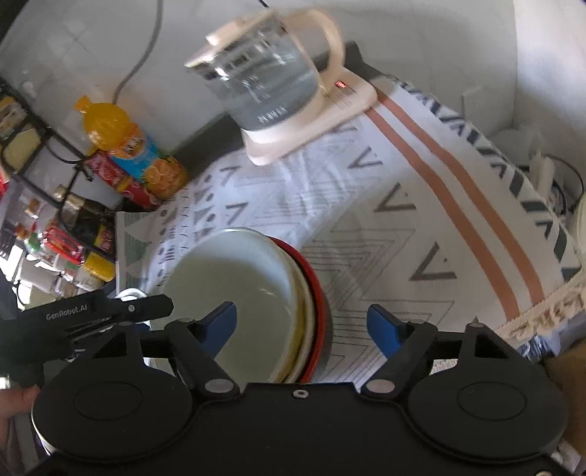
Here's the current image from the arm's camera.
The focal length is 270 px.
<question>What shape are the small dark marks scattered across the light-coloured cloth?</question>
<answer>The marks are triangular.</answer>
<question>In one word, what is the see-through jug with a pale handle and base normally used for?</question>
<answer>Boiling</answer>
<question>Estimate depth: the point at (458, 296). A rough figure will do.</question>
<answer>204 millimetres.</answer>
<question>How far off is the orange soda bottle located at (134, 153) from whoever took this picture? A rough figure will do.</question>
<answer>About 409 millimetres from the camera.</answer>
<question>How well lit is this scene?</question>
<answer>Bright and clearly lit</answer>
<question>What depth does the camera see the spot located at (119, 182) at? A rough figure will do.</question>
<answer>The depth is 461 millimetres.</answer>
<question>Tell me the distance from the viewpoint to the point at (277, 451). A rough figure will do.</question>
<answer>I'd say 38 millimetres.</answer>
